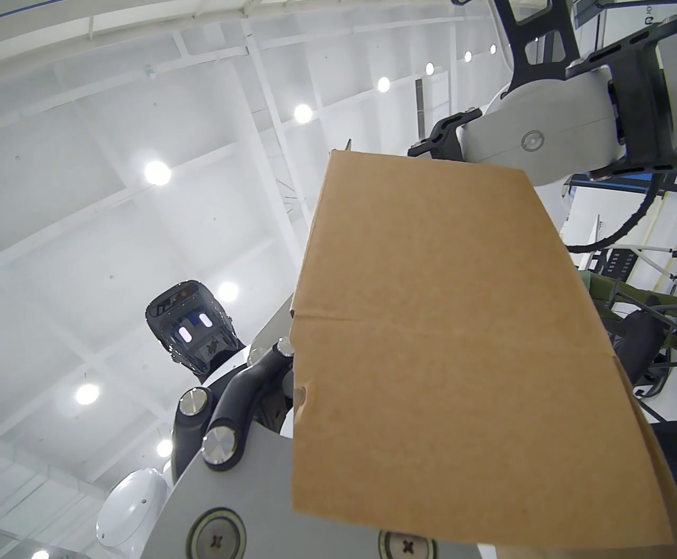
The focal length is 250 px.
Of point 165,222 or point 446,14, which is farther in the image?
point 446,14

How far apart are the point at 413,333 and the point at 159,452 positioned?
540.0 centimetres

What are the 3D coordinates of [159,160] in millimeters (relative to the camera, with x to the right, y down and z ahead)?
(-1732, -1238, 2760)

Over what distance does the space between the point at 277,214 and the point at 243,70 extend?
169.9 cm

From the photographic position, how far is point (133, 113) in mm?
2532

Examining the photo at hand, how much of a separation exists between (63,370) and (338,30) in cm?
546.5

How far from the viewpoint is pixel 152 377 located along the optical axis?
3.427 metres

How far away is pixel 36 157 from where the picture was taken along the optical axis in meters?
2.264

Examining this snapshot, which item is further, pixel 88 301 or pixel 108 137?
pixel 88 301

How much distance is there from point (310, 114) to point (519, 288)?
154.95 inches

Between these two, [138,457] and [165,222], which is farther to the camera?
[138,457]

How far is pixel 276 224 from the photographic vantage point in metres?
3.518

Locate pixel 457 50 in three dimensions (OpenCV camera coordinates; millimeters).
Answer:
(2383, -3794, 3932)

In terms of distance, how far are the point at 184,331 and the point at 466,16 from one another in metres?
6.094

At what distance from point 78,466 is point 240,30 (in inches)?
239.90

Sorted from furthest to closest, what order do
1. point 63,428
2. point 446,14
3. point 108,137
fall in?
point 446,14 → point 63,428 → point 108,137

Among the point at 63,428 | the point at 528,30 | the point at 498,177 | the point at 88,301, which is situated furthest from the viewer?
the point at 63,428

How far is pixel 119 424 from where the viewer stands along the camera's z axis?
11.380 ft

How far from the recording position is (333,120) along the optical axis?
3.528 metres

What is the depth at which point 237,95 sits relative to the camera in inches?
112.94

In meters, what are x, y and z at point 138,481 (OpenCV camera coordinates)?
(-0.266, 0.312, 0.366)

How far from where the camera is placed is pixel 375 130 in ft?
12.698

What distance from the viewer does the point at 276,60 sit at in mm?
2991
